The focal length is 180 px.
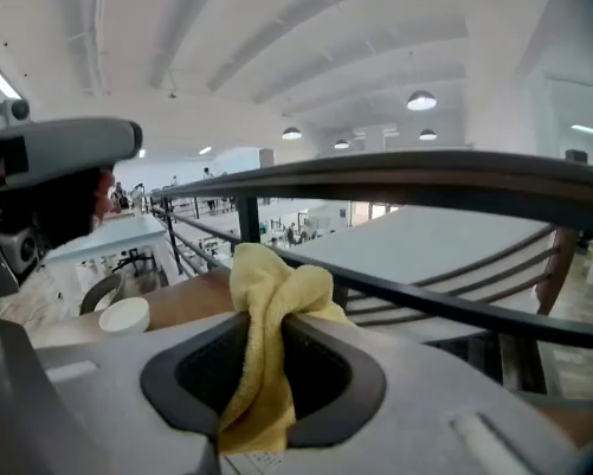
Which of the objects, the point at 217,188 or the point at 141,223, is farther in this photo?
the point at 141,223

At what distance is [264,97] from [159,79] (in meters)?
2.74

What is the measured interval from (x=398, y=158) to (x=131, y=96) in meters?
5.36

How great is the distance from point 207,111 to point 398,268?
208.71 inches

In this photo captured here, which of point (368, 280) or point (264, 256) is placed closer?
point (264, 256)

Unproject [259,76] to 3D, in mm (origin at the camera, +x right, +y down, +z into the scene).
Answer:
(-723, -3753, 3220)

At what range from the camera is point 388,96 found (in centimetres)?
387.4

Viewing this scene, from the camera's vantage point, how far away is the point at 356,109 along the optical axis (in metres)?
4.77

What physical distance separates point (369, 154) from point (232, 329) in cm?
28.1

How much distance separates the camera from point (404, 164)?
8.76 inches

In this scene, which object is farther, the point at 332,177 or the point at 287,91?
the point at 287,91

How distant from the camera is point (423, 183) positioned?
8.39 inches

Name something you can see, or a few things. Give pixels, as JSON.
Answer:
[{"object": "cloth", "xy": [271, 293]}]

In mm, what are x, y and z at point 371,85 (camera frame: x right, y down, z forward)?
(2007, -3697, 3558)

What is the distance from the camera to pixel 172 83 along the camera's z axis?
245.5 cm

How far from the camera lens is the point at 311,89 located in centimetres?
381.8

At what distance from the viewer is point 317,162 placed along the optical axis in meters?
0.31

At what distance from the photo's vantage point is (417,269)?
5.063 ft
